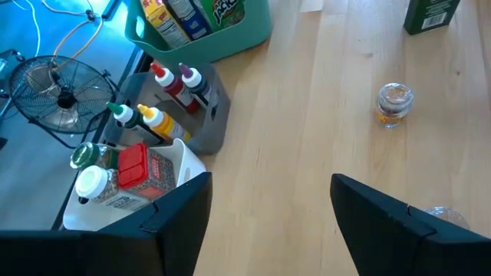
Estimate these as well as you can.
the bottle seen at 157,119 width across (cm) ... 3.3
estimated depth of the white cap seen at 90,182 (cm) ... 33.4
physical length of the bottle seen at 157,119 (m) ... 0.084
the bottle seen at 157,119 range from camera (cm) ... 37.7
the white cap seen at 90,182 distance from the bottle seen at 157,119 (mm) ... 125
